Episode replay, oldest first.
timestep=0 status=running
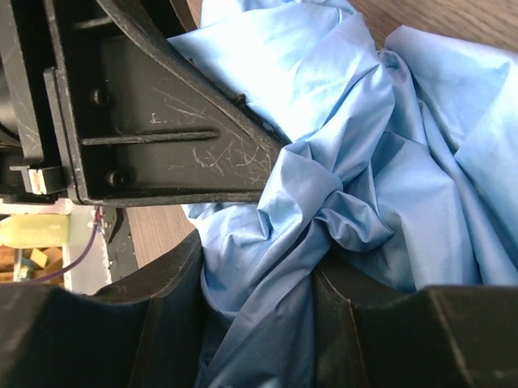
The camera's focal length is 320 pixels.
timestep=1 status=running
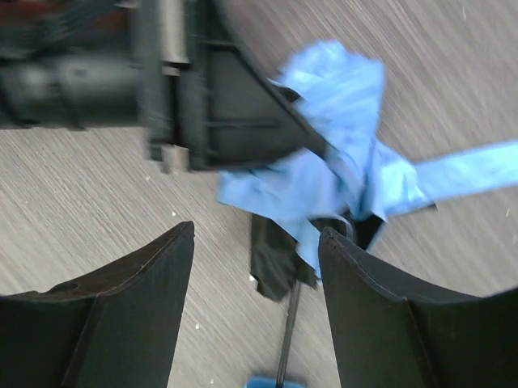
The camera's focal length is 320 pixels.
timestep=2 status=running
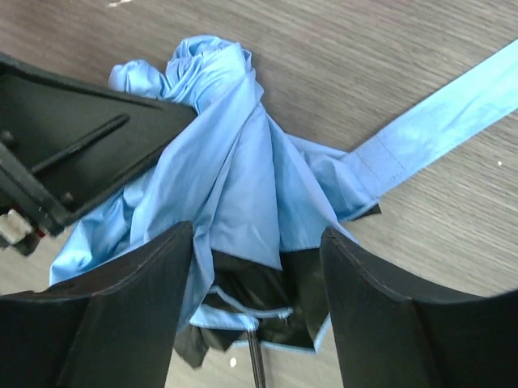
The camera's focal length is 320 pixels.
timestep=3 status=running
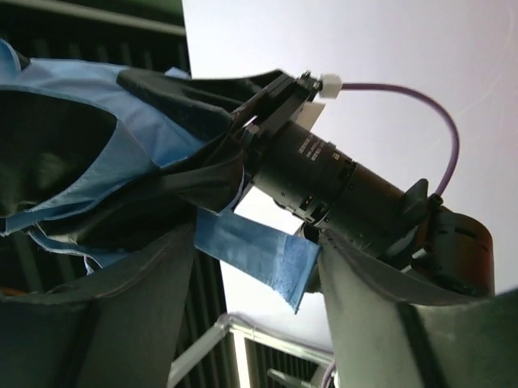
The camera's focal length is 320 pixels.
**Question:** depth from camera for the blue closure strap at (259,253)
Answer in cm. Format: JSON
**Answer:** {"value_cm": 17.5}

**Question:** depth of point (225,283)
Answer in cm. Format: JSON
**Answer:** {"value_cm": 100.6}

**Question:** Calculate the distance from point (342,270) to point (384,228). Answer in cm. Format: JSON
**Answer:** {"value_cm": 11.5}

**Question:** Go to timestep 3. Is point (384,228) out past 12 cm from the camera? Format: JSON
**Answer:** {"value": true}

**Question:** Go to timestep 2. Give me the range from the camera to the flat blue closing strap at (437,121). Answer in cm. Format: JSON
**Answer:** {"value_cm": 17.4}

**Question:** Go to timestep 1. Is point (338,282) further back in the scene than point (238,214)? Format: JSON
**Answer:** {"value": false}

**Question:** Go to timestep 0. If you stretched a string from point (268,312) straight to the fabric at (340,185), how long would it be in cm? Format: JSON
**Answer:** {"value_cm": 4.4}

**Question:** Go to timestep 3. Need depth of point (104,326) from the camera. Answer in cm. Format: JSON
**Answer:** {"value_cm": 6.6}

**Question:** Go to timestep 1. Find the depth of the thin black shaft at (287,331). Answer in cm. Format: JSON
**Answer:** {"value_cm": 25.5}

